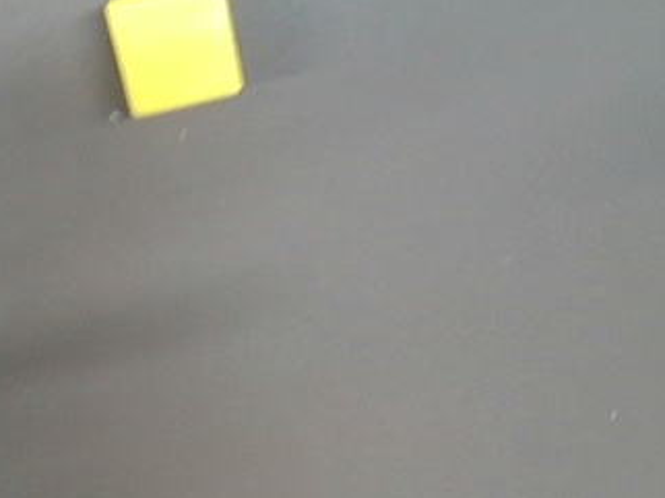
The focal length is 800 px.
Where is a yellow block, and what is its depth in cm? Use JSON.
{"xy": [174, 34], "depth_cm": 34.3}
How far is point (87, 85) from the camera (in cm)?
39.3
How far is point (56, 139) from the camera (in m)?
0.402
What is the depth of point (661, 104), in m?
0.413
